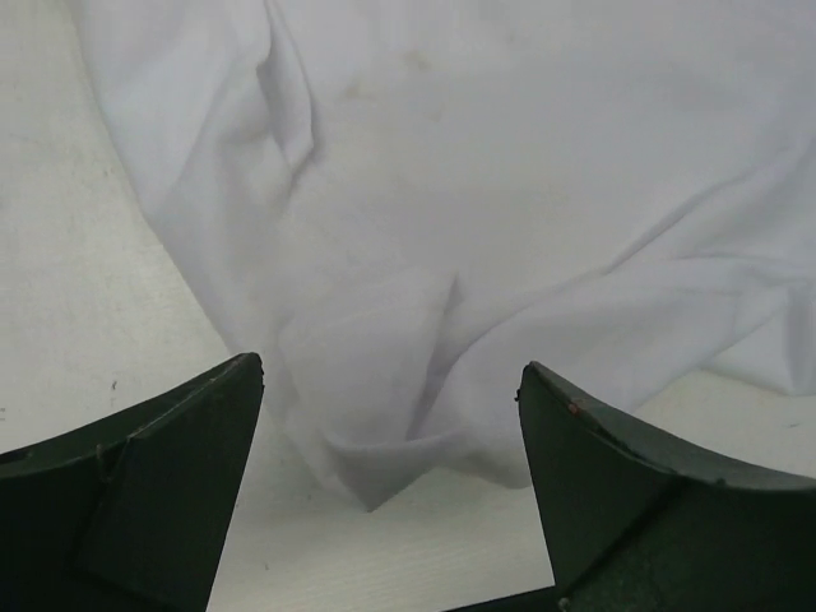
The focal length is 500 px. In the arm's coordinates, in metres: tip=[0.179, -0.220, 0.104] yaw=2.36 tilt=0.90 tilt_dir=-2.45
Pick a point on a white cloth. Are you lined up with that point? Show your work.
White cloth: at (568, 185)
Spot straight below the gripper: (373, 349)
Error right in the picture ≈ 0.095 m
Error up in the picture ≈ 0.082 m
Picture right, in the arm's axes = (cos(yaw), sin(yaw)) = (cos(2.36), sin(2.36)) = (-0.710, 0.704)
Picture up, in the arm's axes = (-sin(yaw), cos(yaw)) = (-0.704, -0.710)
Move = error right × picture right + error up × picture up = 0.095 × (-0.710, 0.704) + 0.082 × (-0.704, -0.710) = (-0.125, 0.009) m
Goal = tip + move = (0.179, -0.220) + (-0.125, 0.009) = (0.054, -0.211) m
Distance to move = √((-0.125)² + 0.009²) = 0.125 m
Lined up (within 0.02 m)? 0.125 ≥ 0.02, so no
